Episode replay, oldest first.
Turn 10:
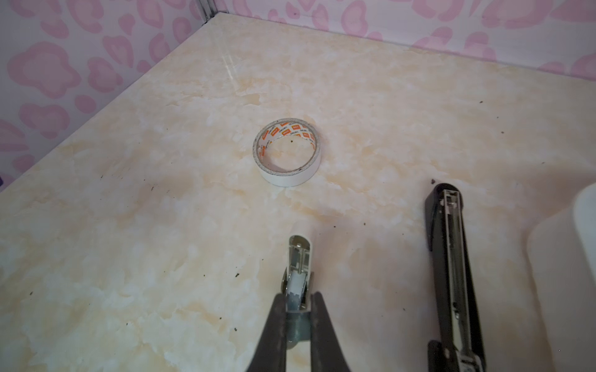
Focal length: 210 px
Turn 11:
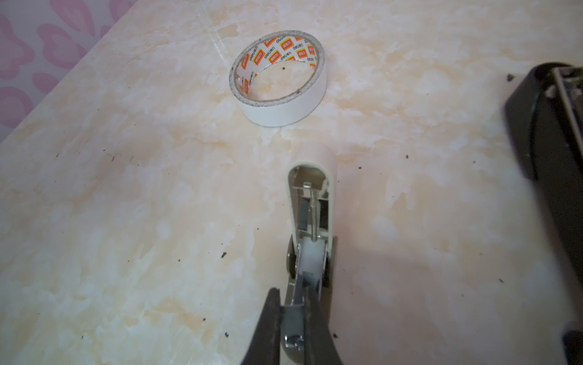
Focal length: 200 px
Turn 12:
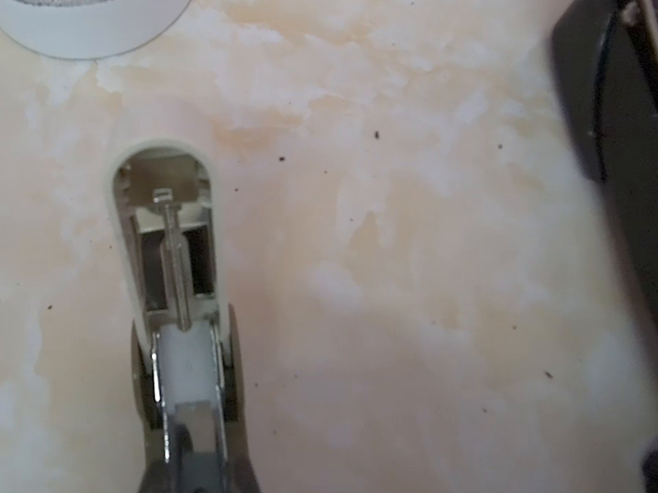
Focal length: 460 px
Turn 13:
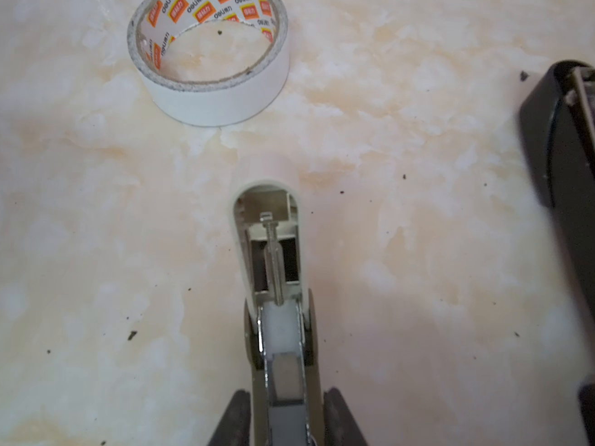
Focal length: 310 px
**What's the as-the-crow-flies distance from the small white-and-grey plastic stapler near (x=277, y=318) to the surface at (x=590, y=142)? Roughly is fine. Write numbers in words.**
fifteen centimetres

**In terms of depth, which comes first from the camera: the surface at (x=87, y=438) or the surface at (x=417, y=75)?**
the surface at (x=87, y=438)

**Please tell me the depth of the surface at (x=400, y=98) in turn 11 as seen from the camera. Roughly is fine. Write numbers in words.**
seventeen centimetres

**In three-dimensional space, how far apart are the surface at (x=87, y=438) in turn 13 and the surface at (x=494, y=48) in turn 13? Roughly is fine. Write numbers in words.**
twenty-nine centimetres

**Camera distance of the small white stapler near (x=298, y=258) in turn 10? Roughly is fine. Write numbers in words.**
nineteen centimetres

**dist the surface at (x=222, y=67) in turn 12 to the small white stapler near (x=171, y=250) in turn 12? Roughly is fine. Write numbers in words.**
ten centimetres

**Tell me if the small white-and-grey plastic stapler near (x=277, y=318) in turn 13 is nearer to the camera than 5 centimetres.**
no

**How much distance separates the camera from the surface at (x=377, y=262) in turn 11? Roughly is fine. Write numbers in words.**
thirteen centimetres

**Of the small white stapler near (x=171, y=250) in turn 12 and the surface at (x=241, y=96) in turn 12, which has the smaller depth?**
the small white stapler near (x=171, y=250) in turn 12

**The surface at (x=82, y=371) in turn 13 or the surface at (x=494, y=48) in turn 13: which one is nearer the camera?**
the surface at (x=82, y=371) in turn 13

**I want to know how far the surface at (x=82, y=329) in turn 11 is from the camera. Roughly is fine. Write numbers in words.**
sixteen centimetres

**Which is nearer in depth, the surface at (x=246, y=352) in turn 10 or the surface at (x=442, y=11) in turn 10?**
the surface at (x=246, y=352) in turn 10

